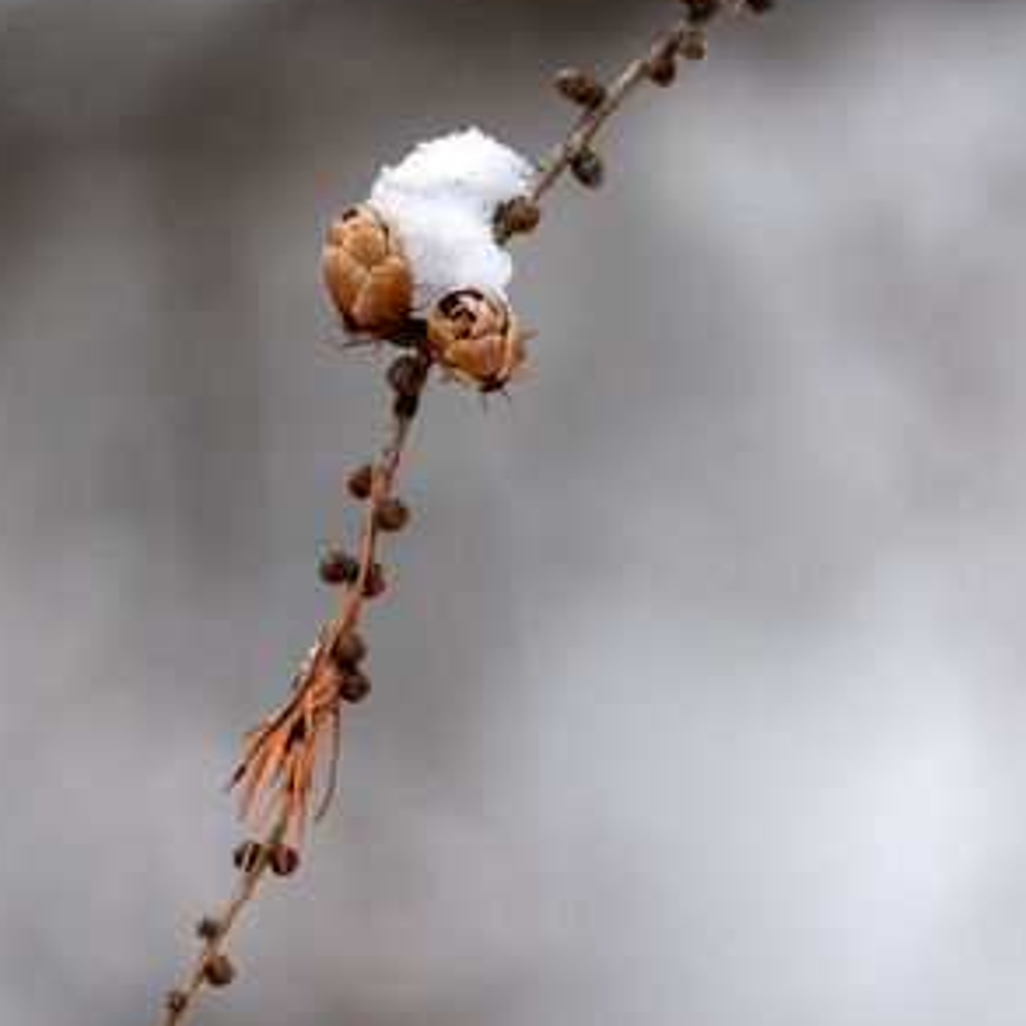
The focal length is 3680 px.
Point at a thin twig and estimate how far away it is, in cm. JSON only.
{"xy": [236, 898], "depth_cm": 47.5}
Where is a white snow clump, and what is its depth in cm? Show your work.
Position in the image: (453, 211)
Opposite edges: (442, 292), (460, 134)
Span in pixels = sqrt((460 - 442)^2 + (292 - 134)^2) = 159 px
Actual span: about 2.1 cm
Depth = focal length * actual span / span in pixels = 3680 * 2.1 / 159 = 48.6 cm
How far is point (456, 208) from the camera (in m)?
0.493
